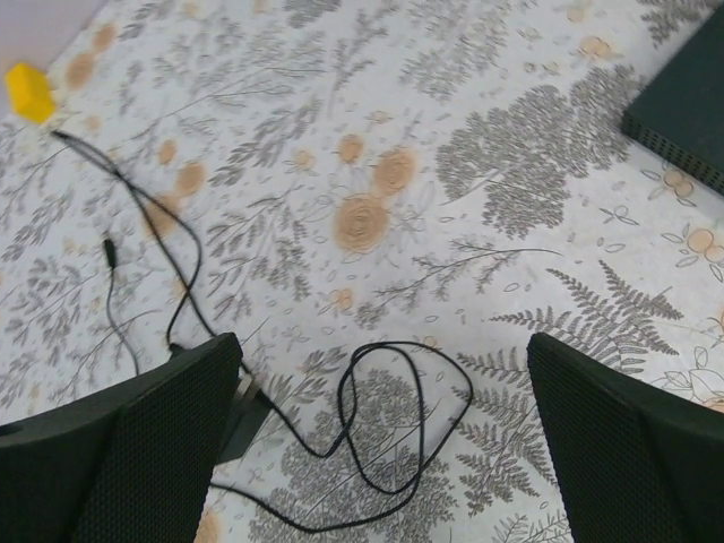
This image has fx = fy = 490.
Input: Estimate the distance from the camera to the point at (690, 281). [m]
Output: 0.240 m
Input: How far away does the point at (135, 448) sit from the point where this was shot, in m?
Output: 0.089 m
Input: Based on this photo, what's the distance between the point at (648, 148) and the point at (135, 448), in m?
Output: 0.279 m
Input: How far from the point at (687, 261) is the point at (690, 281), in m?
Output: 0.010 m
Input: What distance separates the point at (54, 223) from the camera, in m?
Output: 0.464 m
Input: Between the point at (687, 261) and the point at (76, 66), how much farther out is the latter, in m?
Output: 0.252 m
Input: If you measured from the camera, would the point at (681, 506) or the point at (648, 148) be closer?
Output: the point at (681, 506)
